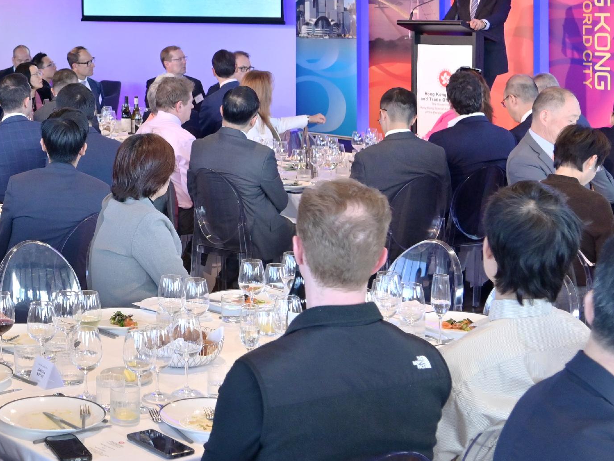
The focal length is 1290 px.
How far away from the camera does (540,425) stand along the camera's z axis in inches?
93.7

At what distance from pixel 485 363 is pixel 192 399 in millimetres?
775

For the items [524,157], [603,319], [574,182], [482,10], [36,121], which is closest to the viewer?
[603,319]

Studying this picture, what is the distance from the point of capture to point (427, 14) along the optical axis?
12.2 meters

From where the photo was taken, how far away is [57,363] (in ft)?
12.2

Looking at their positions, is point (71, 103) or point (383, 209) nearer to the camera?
point (383, 209)

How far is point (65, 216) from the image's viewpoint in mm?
5838

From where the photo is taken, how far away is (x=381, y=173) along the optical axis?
7.24m

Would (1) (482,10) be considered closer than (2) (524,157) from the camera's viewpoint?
No

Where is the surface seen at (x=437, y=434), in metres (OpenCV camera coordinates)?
(0.33, 0.52, 3.40)

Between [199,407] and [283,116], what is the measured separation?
10.4 metres

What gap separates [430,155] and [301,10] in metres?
6.52

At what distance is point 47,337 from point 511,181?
3.87 meters

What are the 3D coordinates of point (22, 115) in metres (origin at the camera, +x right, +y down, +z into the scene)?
(-1.69, -0.69, 7.58)

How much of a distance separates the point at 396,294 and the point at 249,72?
5.18 metres

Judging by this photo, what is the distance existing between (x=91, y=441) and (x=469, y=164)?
4576 millimetres

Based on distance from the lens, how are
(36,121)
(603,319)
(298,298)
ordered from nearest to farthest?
(603,319)
(298,298)
(36,121)

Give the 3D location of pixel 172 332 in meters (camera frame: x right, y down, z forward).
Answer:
(-0.40, 0.31, 3.89)

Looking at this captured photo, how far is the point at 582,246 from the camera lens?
577cm

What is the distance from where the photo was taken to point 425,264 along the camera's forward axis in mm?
5434

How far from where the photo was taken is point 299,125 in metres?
11.1

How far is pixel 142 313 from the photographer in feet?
14.9

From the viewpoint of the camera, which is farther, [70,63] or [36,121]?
[70,63]
